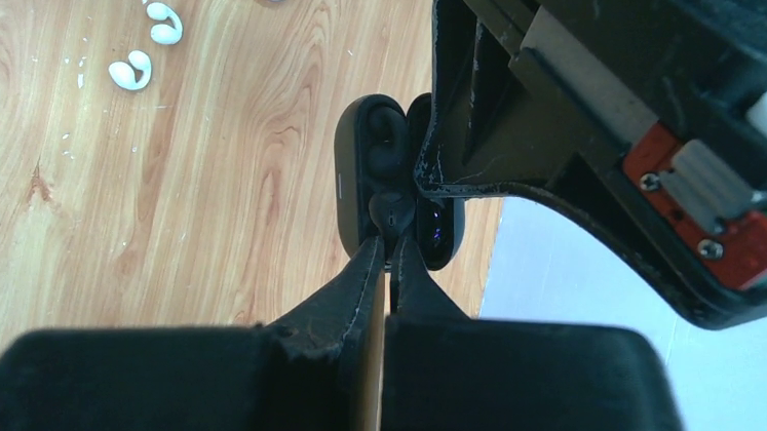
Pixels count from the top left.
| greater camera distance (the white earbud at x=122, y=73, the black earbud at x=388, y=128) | The white earbud. |
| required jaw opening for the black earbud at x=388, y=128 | 13 mm. |
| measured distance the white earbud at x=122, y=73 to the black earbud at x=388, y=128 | 237 mm. |
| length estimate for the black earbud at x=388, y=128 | 26 mm. |
